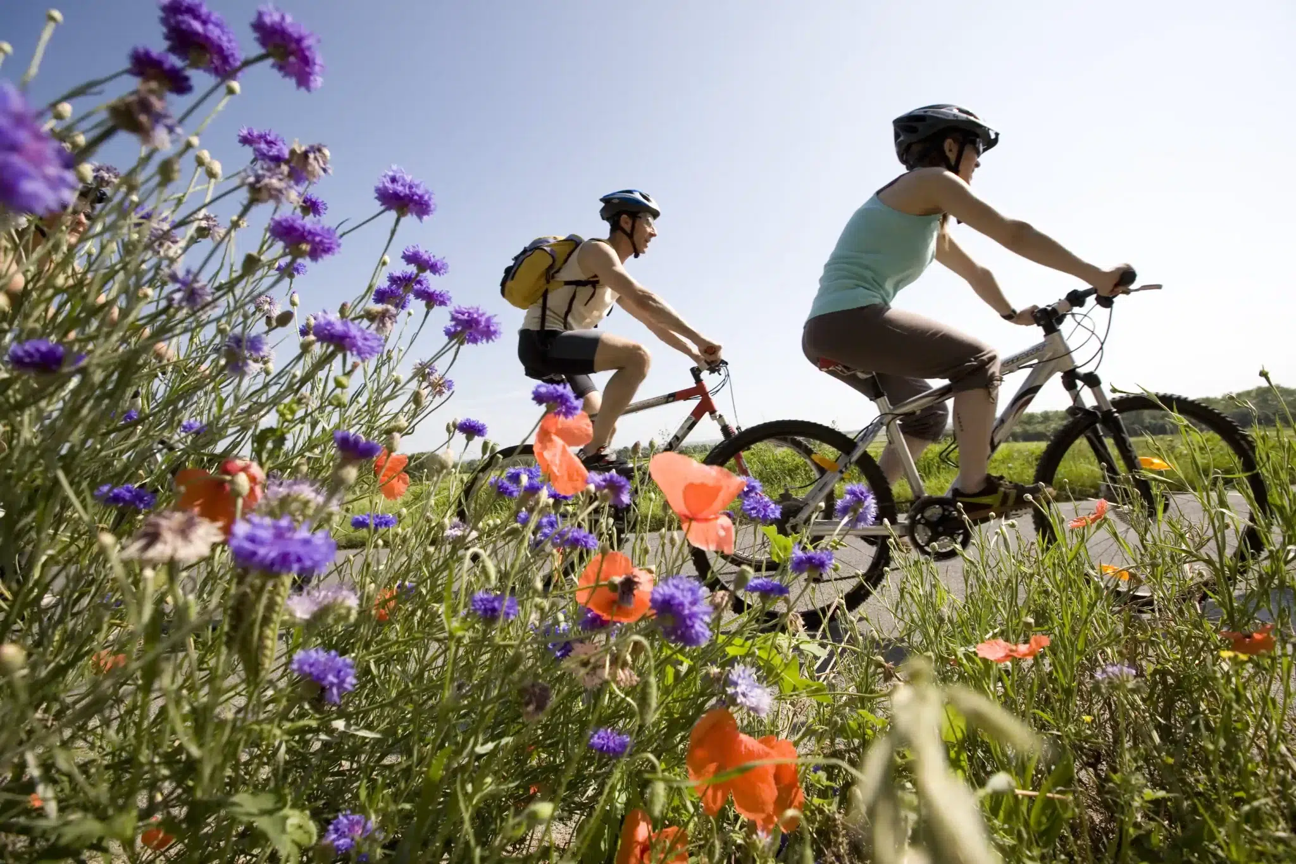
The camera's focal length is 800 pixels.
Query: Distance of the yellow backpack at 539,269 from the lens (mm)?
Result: 2760
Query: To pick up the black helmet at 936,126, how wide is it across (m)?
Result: 0.189
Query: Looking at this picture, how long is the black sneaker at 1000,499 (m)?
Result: 0.259
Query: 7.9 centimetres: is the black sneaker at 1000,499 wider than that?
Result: yes
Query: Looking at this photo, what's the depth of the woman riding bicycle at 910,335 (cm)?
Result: 218.7
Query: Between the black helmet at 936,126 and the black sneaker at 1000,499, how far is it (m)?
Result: 1.079
